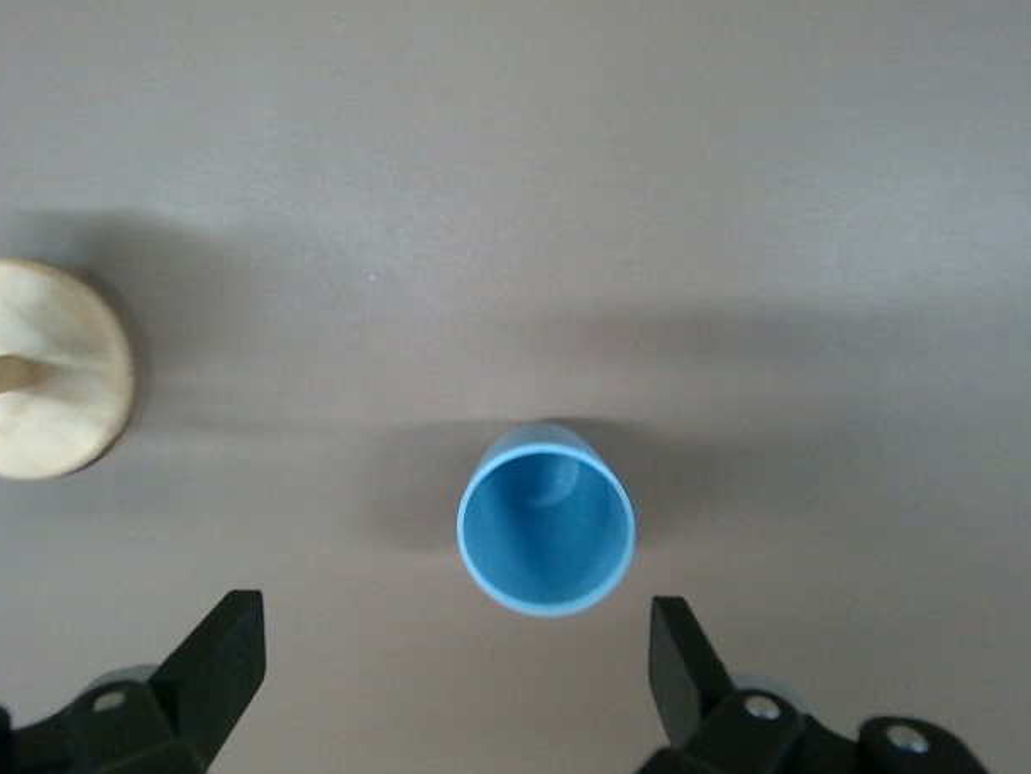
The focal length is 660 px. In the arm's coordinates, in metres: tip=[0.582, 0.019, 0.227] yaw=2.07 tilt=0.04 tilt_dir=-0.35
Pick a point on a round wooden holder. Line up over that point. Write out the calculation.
Round wooden holder: pixel (41, 348)
Where the gripper would land: (493, 447)
Error right in the picture ≈ -0.259 m
Error up in the picture ≈ 0.065 m
Picture right, in the arm's axes = (cos(yaw), sin(yaw)) = (cos(2.07), sin(2.07)) = (-0.479, 0.878)
Picture up, in the arm's axes = (-sin(yaw), cos(yaw)) = (-0.878, -0.479)
Move = error right × picture right + error up × picture up = -0.259 × (-0.479, 0.878) + 0.065 × (-0.878, -0.479) = (0.067, -0.259) m
Target = tip + move = (0.582, 0.019) + (0.067, -0.259) = (0.649, -0.240) m
Length of the move = √(0.067² + (-0.259)²) = 0.268 m
Lined up before the move (within 0.02 m)? 0.268 ≥ 0.02, so no
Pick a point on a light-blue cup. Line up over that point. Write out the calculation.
Light-blue cup: pixel (545, 517)
Where the gripper would land: (493, 447)
Error right in the picture ≈ 0.030 m
Error up in the picture ≈ -0.038 m
Picture right, in the arm's axes = (cos(yaw), sin(yaw)) = (cos(2.07), sin(2.07)) = (-0.479, 0.878)
Picture up, in the arm's axes = (-sin(yaw), cos(yaw)) = (-0.878, -0.479)
Move = error right × picture right + error up × picture up = 0.030 × (-0.479, 0.878) + (-0.038) × (-0.878, -0.479) = (0.019, 0.045) m
Target = tip + move = (0.582, 0.019) + (0.019, 0.045) = (0.601, 0.064) m
Length of the move = √(0.019² + 0.045²) = 0.049 m
Lined up before the move (within 0.02 m)? 0.049 ≥ 0.02, so no
